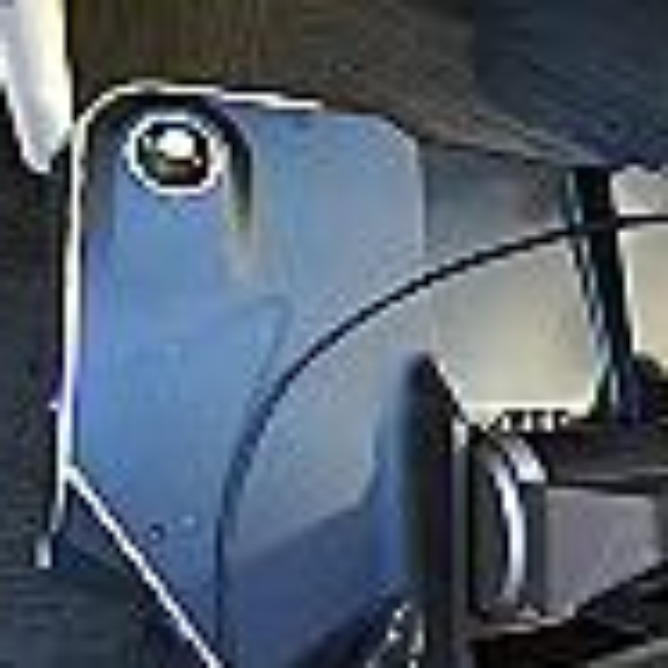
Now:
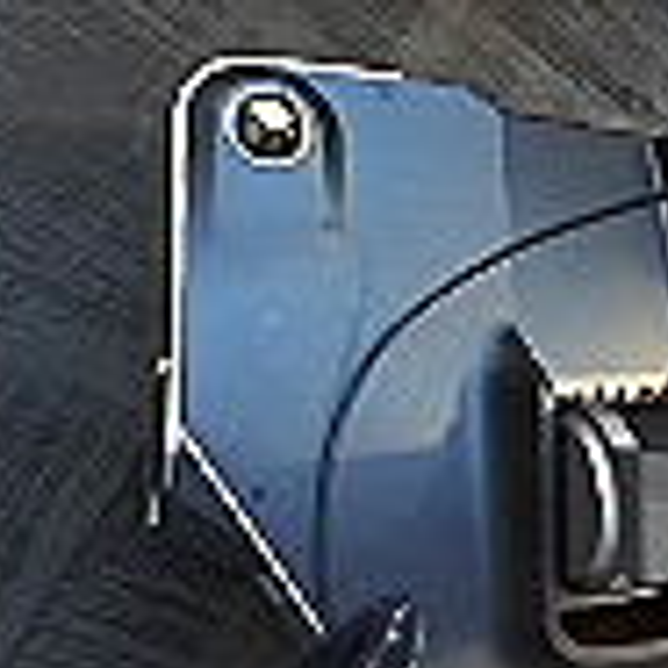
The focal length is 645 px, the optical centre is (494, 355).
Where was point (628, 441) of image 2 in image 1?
[536, 476]
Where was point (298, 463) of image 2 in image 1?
[201, 498]
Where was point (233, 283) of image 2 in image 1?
[132, 315]
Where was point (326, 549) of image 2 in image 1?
[228, 590]
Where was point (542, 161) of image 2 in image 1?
[461, 189]
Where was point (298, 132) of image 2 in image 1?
[205, 161]
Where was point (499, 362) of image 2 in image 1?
[412, 392]
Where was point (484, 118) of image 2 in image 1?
[401, 146]
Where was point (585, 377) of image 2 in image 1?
[500, 403]
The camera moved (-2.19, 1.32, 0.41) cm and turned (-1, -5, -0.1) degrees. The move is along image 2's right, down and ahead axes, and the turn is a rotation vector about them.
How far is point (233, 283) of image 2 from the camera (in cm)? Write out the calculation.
In image 1: (132, 315)
Lens distortion: small
Corrected for the turn = (132, 315) rotated by (1, 5, 0.1) degrees = (202, 305)
Shift in x = 202 - 233 = -31 px
Pixels from centre = 202 - 494 = -292 px
Depth = (focal length * move right - pixels from centre * move ahead) / shift = (645 * (-2.19) - (-292) * 0.41) / (-31) = (-1412.55 - (-119.72)) / (-31) = -1292.83 / (-31) = 41.7 cm
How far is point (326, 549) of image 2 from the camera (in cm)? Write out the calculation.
In image 1: (228, 590)
Lens distortion: small
Corrected for the turn = (228, 590) rotated by (1, 5, 0.1) degrees = (293, 570)
Shift in x = 293 - 326 = -33 px
Pixels from centre = 293 - 494 = -201 px
Depth = (focal length * move right - pixels from centre * move ahead) / shift = (645 * (-2.19) - (-201) * 0.41) / (-33) = (-1412.55 - (-82.41)) / (-33) = -1330.14 / (-33) = 40.3 cm
